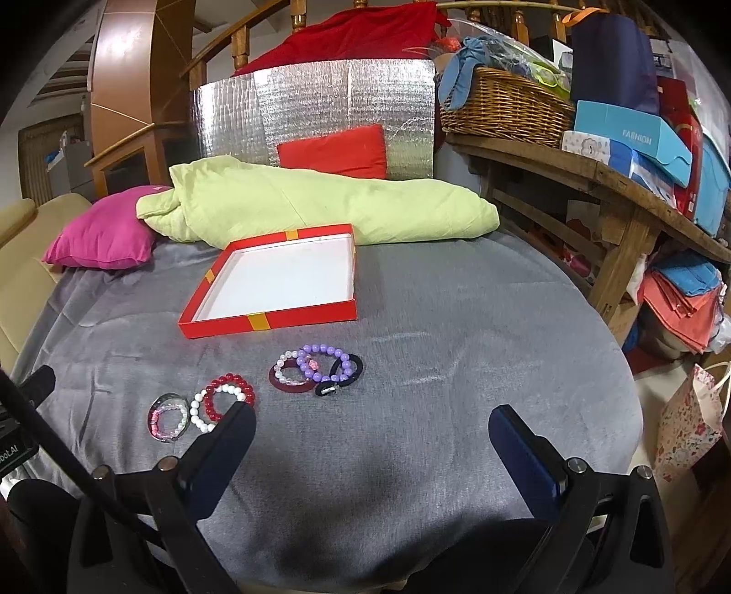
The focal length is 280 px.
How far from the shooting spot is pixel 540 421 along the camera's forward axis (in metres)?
0.24

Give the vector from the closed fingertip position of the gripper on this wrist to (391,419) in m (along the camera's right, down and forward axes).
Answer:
(0.019, 0.055, 0.124)

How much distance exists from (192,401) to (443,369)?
28.1cm

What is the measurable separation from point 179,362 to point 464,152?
1041 mm

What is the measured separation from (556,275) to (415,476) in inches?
19.08

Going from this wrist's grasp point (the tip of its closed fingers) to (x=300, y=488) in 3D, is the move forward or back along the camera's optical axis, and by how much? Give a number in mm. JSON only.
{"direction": "forward", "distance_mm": 75}

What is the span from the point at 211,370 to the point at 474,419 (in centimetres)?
30.1

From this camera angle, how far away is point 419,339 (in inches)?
13.10

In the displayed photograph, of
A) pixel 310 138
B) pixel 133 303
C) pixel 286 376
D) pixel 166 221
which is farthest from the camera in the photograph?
pixel 310 138

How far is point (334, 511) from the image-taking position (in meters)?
0.19

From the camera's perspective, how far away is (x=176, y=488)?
0.175 feet

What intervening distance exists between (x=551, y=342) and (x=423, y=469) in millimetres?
250

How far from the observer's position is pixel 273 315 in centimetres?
34.3

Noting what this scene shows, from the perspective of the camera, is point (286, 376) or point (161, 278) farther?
point (161, 278)

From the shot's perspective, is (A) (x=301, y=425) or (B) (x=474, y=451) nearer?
(B) (x=474, y=451)

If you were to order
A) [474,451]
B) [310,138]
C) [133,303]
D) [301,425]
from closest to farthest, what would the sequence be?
1. [474,451]
2. [301,425]
3. [133,303]
4. [310,138]

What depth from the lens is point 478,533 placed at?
0.560 feet

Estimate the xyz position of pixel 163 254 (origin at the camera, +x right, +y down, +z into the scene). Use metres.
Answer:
(-0.540, -0.176, 0.572)

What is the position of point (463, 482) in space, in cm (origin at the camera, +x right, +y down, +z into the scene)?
(8.0, 14.0, 20.5)

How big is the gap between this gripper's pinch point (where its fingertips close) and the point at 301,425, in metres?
0.15

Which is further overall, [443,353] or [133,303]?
[133,303]

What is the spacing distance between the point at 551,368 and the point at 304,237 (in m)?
0.49

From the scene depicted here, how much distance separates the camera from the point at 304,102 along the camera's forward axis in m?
0.82

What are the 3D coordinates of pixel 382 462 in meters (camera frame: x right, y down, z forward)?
(0.010, 0.122, 0.223)

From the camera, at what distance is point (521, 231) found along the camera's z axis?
0.92m

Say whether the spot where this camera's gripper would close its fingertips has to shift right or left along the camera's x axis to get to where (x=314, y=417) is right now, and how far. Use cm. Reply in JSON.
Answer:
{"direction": "left", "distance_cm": 5.5}

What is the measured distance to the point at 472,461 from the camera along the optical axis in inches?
8.59
